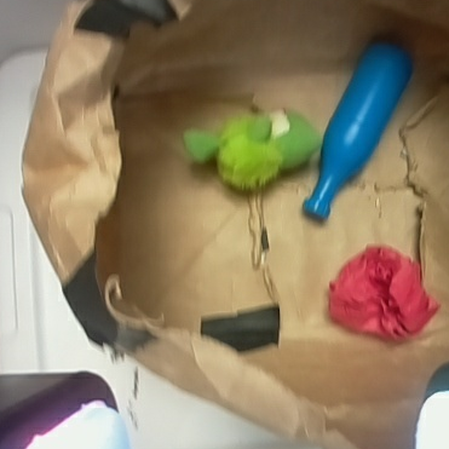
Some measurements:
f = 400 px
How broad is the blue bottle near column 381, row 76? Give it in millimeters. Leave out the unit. 33
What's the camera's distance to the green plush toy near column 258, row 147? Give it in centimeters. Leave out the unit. 22.2
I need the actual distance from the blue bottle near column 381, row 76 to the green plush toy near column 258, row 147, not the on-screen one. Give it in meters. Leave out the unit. 0.091
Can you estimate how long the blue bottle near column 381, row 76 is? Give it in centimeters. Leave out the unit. 11.7
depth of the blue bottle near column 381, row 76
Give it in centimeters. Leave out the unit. 23.9
